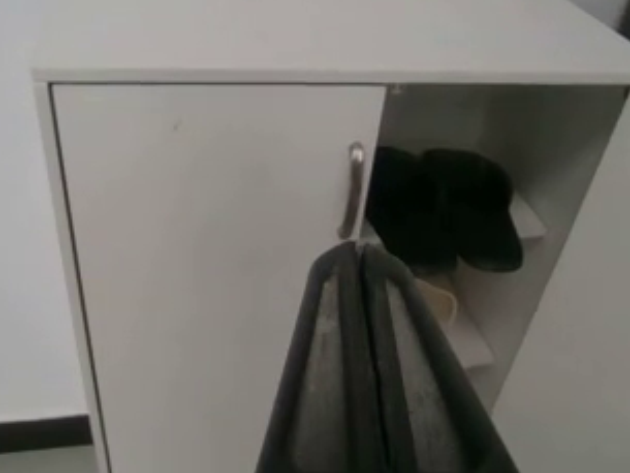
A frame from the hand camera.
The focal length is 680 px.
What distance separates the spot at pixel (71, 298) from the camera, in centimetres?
Close to 53.0 centimetres.
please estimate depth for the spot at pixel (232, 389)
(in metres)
The camera is 0.656 metres from the spot at pixel (232, 389).
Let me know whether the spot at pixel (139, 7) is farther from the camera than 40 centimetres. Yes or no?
yes
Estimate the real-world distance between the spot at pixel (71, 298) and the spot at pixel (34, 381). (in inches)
Around 19.3 inches.
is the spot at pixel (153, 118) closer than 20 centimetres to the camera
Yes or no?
no
